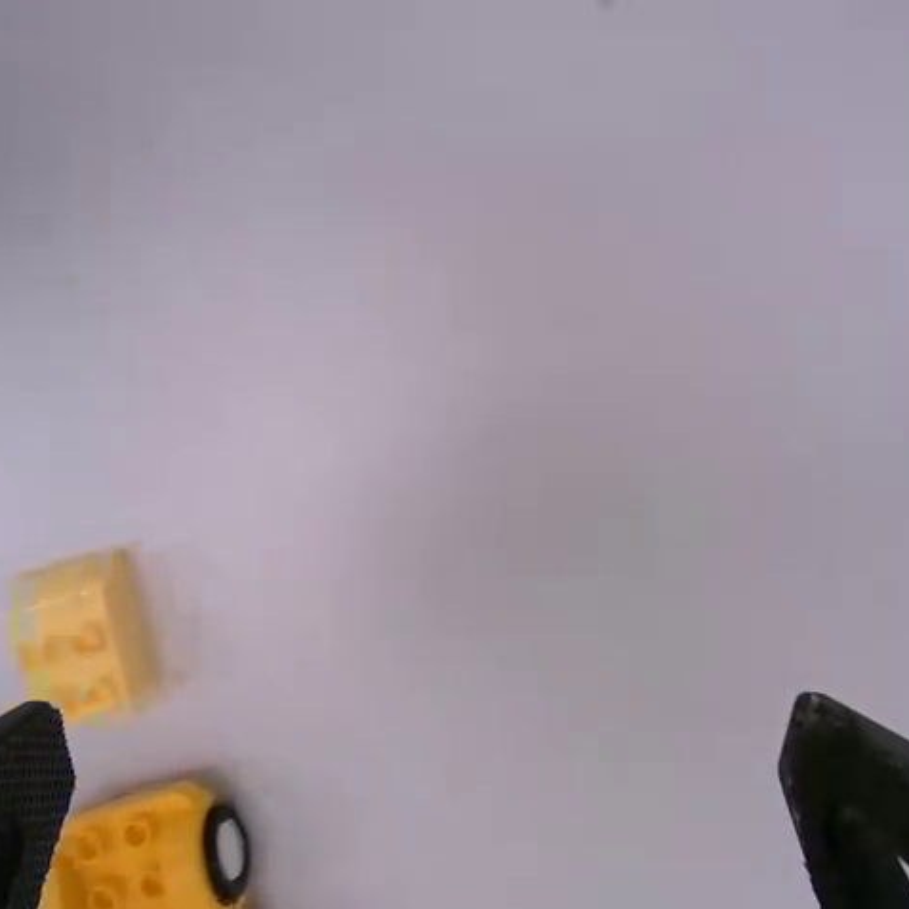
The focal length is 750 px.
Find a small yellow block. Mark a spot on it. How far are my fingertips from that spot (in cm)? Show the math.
Where the fingertips would meet: pixel (423, 740), depth ≈ 9.5 cm
Small yellow block: pixel (79, 629), depth ≈ 22.0 cm
Forward = object depth - fingertip depth = 22.0 - 9.5 = 12.5 cm
Right of the fingertips ≈ -10.1 cm
Down from the fingertips ≈ 1.4 cm
Straight-line distance = √(forward² + right² + down²) = √(12.5² + (-10.1)² + 1.4²) = 16.1 cm
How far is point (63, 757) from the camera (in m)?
0.095
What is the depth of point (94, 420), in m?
0.237
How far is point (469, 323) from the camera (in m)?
0.226
